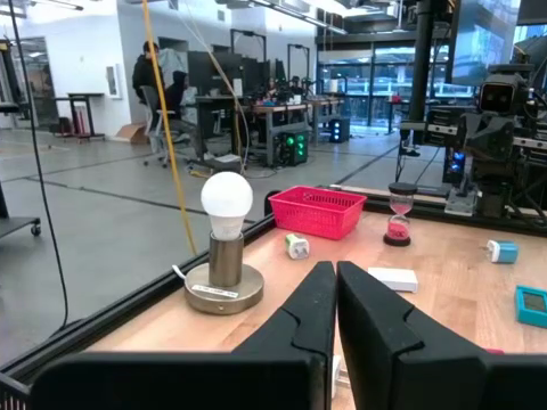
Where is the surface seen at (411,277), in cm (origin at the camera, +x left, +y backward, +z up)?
(-18.4, -47.6, -9.6)

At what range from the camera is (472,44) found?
1.031 m

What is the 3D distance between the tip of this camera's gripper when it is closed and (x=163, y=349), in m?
0.318

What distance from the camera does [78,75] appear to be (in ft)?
19.375

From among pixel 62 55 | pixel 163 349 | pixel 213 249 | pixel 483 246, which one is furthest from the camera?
pixel 62 55

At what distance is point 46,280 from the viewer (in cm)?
219.1

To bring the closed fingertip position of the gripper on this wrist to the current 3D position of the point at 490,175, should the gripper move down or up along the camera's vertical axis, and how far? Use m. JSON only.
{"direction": "up", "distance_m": 0.074}

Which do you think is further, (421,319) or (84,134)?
(84,134)

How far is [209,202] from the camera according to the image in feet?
1.356

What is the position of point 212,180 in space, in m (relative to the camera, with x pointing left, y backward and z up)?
(0.067, -0.421, 0.027)

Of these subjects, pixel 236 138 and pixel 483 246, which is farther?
pixel 236 138

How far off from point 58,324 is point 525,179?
1.953m

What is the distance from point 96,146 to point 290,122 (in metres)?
3.171

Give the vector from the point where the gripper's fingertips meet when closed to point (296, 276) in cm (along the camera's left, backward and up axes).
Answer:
(-1.6, -40.5, -7.9)

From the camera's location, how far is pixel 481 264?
527 millimetres

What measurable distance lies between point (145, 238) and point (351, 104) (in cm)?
352.8

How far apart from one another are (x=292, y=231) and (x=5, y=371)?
442mm

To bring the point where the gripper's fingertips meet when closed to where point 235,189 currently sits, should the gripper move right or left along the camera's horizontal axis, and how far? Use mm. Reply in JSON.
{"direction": "left", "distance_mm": 59}

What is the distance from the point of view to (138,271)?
2271mm

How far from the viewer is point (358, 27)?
4877mm

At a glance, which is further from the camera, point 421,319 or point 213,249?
point 213,249

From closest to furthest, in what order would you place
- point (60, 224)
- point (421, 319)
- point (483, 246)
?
point (421, 319)
point (483, 246)
point (60, 224)

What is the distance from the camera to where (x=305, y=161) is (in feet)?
15.503

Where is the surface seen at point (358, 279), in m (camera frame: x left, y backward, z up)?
(-0.021, -0.089, -0.018)

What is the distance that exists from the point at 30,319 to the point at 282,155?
10.632ft

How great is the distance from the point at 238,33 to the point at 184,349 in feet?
17.423

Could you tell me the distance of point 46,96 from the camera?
603.7 centimetres
